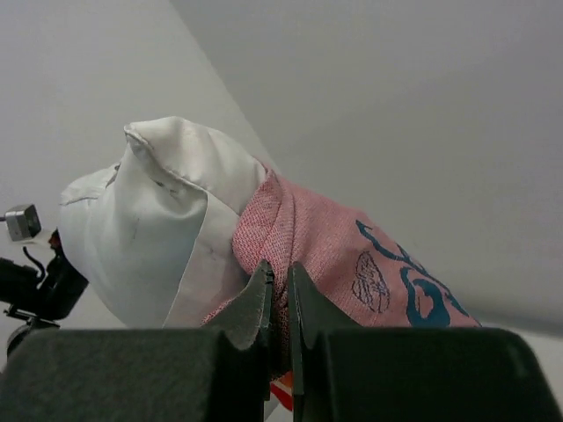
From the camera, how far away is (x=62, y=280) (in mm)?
490

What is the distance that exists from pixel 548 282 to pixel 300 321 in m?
0.81

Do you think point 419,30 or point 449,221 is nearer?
point 419,30

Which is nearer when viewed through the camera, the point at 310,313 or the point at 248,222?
the point at 310,313

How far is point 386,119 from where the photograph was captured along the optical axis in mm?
703

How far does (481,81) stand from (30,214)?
0.69m

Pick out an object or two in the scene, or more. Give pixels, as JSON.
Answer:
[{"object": "pillowcase", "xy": [343, 247]}]

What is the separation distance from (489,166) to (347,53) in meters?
0.34

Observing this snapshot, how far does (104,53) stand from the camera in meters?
0.82

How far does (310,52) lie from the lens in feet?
2.38

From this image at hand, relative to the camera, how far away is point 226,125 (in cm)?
101.7

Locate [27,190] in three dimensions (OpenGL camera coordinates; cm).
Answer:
(-57.4, 5.1, -76.0)

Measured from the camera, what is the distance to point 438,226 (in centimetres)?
79.7

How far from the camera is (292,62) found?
0.78 meters

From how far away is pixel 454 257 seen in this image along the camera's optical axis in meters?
0.82

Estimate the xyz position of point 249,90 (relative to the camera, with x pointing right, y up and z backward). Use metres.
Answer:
(-0.100, 0.339, -0.950)

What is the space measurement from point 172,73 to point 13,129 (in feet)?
1.27

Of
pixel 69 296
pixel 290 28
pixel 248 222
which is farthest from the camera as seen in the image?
pixel 290 28
